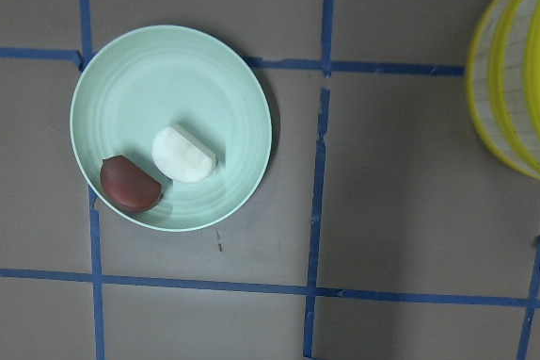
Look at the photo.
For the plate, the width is 7.7 inches.
